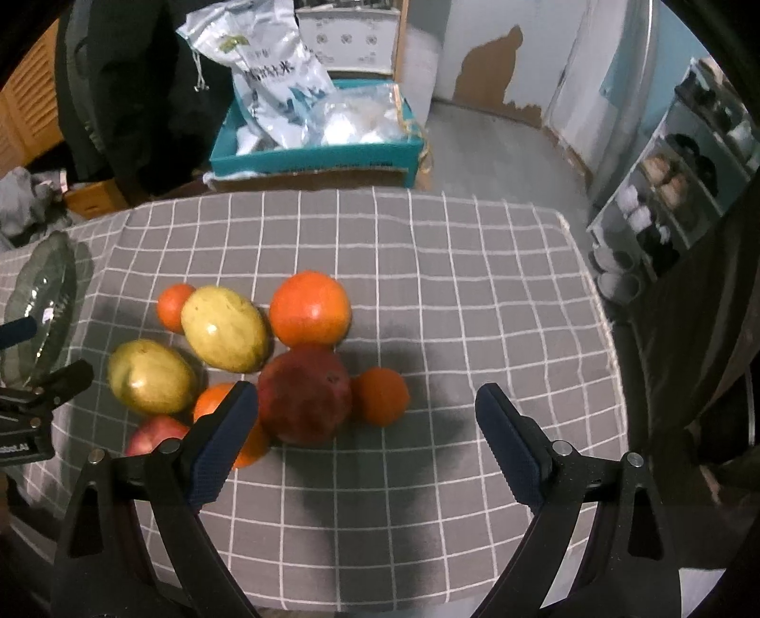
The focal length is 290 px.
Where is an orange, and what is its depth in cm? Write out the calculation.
Location: (309, 310)
Opposite edges: (269, 309), (350, 308)
Size in pixels = sqrt((350 - 269)^2 + (309 - 308)^2) = 81 px
Physical size ≈ 6.4 cm
Depth = focal length * physical size / size in pixels = 290 * 6.4 / 81 = 22.9 cm
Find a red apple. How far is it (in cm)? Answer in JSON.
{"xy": [304, 387], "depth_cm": 16.9}
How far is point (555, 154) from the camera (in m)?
1.16
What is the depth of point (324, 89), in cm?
46.1
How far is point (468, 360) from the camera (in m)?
0.25
